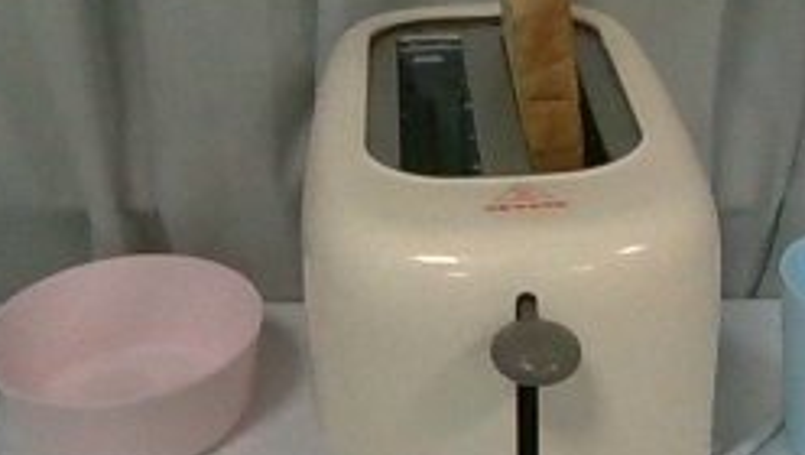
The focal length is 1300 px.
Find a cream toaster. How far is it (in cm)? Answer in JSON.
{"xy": [507, 320], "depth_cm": 35.9}
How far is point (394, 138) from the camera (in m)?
0.421
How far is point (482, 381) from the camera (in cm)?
36.7
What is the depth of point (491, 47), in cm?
49.7
